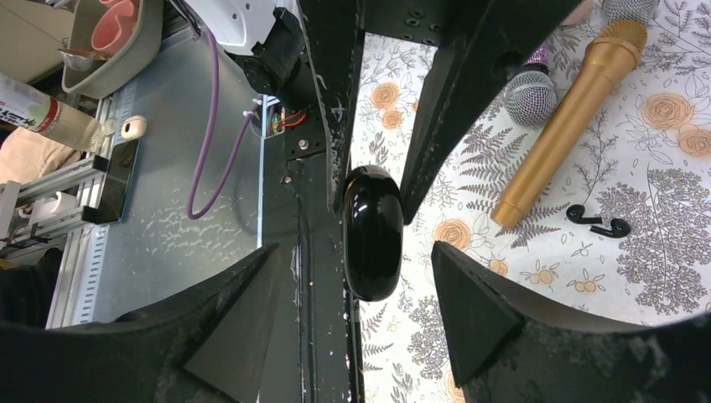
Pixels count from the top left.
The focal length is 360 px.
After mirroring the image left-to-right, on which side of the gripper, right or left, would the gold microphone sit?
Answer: left
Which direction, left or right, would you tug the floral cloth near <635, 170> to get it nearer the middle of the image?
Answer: left
